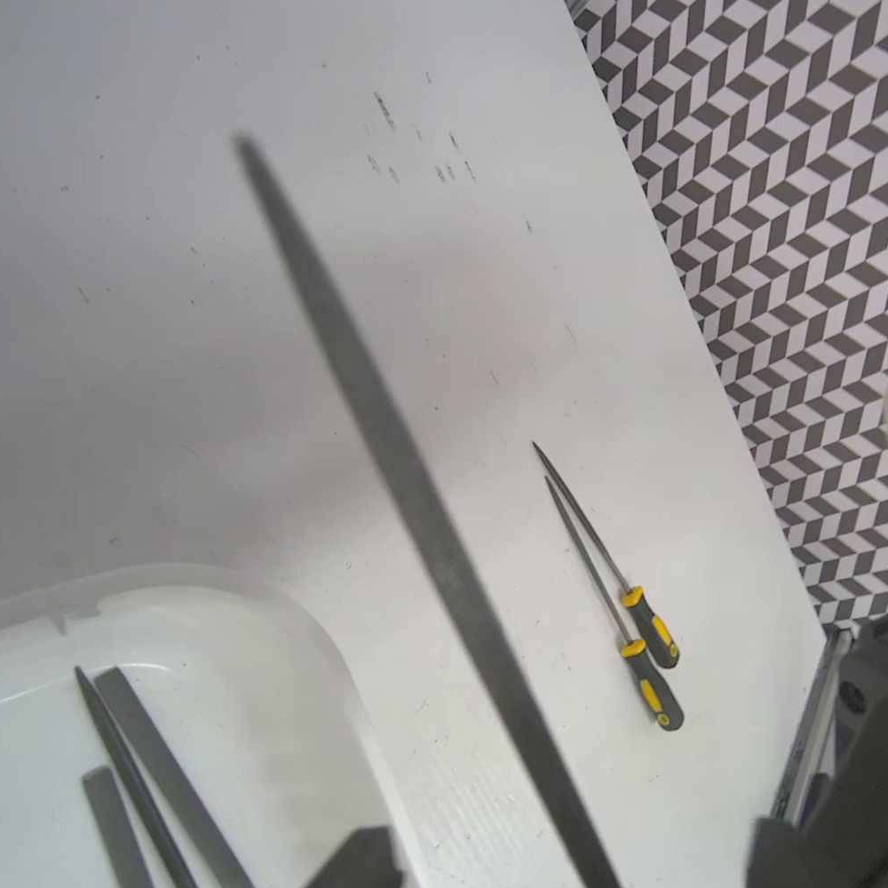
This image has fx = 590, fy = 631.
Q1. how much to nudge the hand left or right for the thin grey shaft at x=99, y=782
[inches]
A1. That's 5.6 inches to the left.

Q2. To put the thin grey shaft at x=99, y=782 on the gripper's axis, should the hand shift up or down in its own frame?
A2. Move the gripper down.

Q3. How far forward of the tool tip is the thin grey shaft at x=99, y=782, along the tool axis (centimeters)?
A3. The thin grey shaft at x=99, y=782: 7.2 centimeters.

